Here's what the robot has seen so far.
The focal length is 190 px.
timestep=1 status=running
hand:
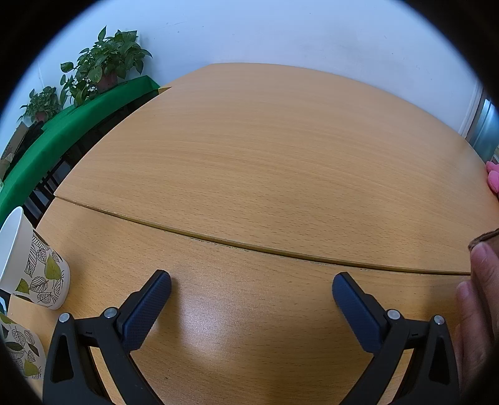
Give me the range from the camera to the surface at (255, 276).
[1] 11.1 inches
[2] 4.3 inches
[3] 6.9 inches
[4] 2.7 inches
2

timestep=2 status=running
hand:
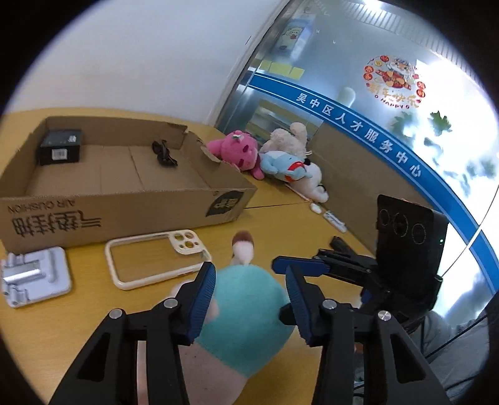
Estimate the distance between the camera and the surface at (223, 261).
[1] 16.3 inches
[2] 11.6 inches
2

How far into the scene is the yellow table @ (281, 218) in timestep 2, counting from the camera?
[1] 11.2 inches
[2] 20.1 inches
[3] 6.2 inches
2

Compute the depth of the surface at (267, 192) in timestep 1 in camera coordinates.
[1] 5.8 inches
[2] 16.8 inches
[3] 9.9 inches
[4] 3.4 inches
1

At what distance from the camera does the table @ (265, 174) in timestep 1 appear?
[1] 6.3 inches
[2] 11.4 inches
1

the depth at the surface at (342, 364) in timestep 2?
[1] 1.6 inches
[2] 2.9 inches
1

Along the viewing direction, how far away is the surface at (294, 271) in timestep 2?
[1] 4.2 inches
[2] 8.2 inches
1

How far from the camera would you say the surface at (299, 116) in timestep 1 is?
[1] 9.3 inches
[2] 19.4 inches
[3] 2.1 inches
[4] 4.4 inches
1

